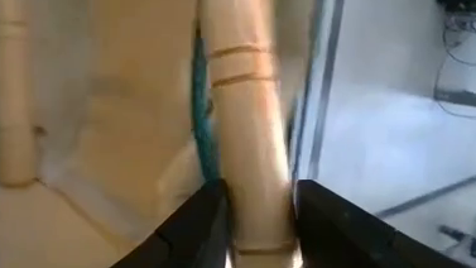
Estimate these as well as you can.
What lateral correction lines the TCP up with the wooden tool handle at <248, 137>? A rough figure will do. Spell it out.

Six millimetres left.

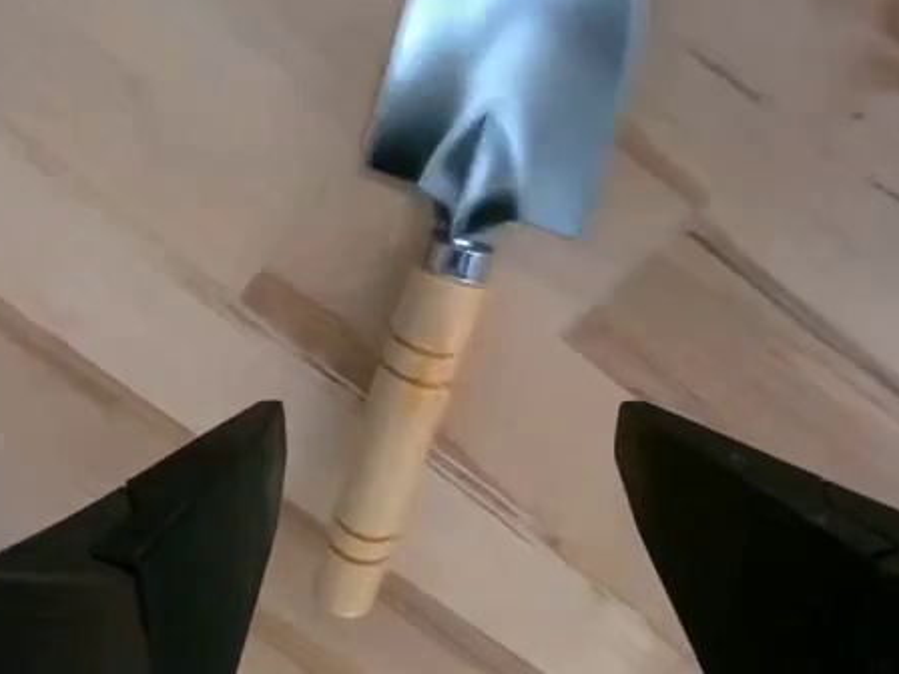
What lateral correction lines the TCP up with the silver metal blade at <526, 77>? A rough figure will do. Spell it out.

Thirteen millimetres right.

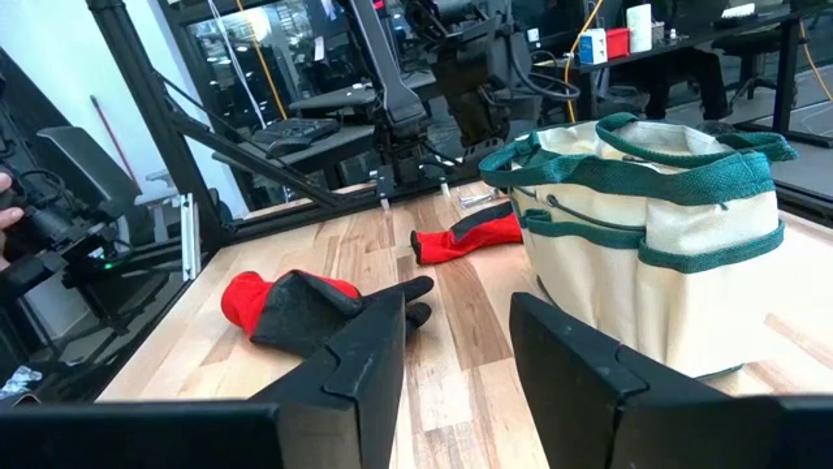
What lateral correction lines the TCP up with the bag at <651, 235>? A rough figure will do. Spell it out.

One hundred twelve millimetres right.

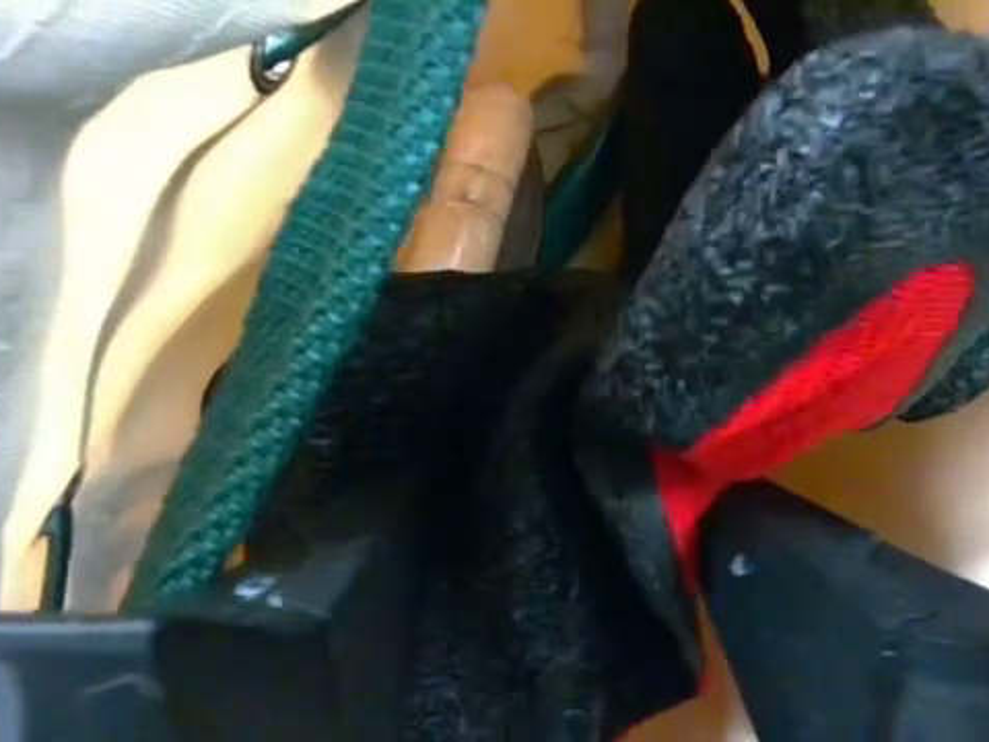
What lateral correction lines the TCP up with the black-and-red glove at <827, 268>? A rough figure will do. Spell it out.

Twenty-six millimetres right.

